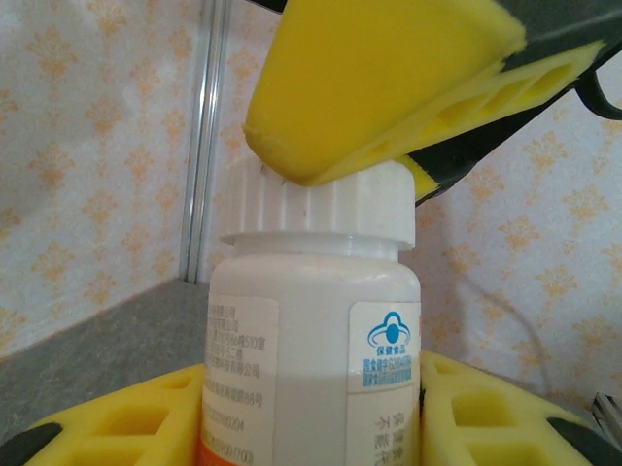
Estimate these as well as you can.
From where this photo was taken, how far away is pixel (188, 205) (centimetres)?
Roughly 71.7 centimetres.

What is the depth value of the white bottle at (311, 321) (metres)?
Around 0.063 metres.

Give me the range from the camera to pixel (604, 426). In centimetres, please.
It's about 53.7 centimetres away.

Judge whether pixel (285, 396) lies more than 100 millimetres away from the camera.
No

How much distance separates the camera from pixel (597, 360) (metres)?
Maybe 0.584 metres.

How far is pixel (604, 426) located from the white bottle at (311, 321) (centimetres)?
Around 68.5 centimetres, point to point.

